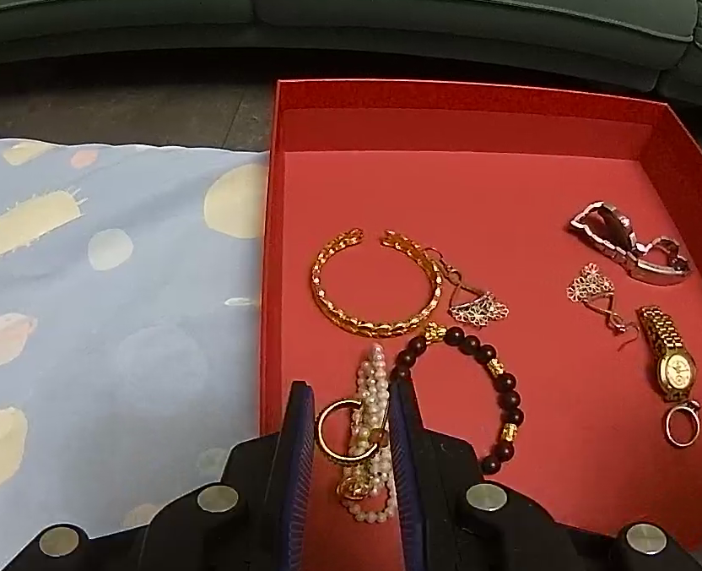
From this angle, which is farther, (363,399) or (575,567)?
(363,399)

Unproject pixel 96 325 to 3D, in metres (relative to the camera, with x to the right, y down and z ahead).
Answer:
(-0.119, 0.019, 0.224)

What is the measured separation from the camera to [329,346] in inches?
8.79

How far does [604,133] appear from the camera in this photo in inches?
11.37

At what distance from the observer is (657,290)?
248 mm

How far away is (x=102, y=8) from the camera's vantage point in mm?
668

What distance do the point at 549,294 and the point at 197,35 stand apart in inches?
28.87

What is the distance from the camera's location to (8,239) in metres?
0.250

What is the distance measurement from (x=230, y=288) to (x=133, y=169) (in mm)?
109

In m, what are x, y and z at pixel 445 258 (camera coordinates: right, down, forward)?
(0.046, -0.013, 0.254)

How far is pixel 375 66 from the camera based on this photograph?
3.411 feet

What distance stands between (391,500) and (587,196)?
0.209 m

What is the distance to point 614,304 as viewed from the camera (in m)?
0.242

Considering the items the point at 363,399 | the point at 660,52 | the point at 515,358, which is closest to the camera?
the point at 363,399

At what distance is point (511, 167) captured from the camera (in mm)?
294

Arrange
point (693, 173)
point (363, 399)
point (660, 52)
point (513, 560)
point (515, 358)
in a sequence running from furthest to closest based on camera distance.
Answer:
point (660, 52) → point (693, 173) → point (515, 358) → point (363, 399) → point (513, 560)

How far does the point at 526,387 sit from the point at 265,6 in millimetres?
695

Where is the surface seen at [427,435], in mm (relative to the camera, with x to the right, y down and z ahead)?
(15, 29, 99)

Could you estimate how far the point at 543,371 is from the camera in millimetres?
221

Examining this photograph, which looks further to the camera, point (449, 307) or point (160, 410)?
point (449, 307)

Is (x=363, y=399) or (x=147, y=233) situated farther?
(x=147, y=233)

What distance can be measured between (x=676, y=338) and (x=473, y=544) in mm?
199

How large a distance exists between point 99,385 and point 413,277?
15.2 cm
